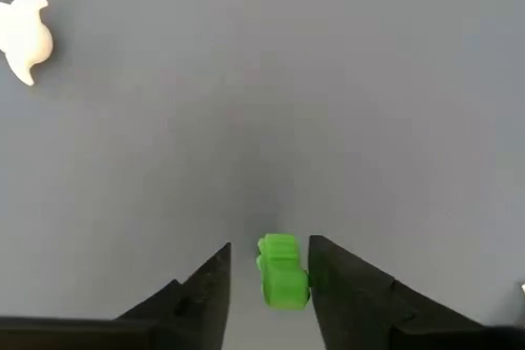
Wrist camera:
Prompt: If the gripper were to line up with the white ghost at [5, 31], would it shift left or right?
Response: Left

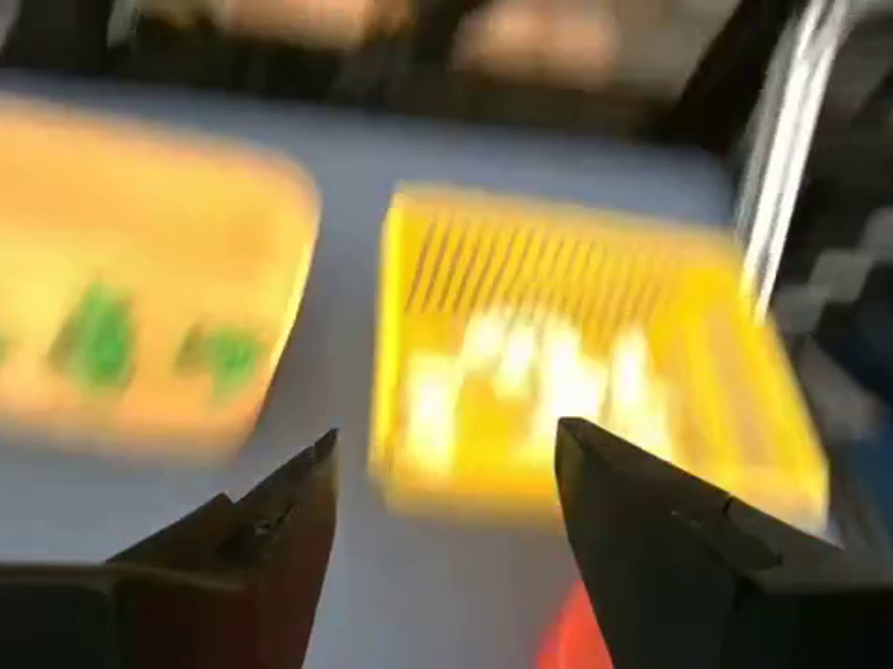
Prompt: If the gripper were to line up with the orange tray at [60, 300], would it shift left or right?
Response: Left

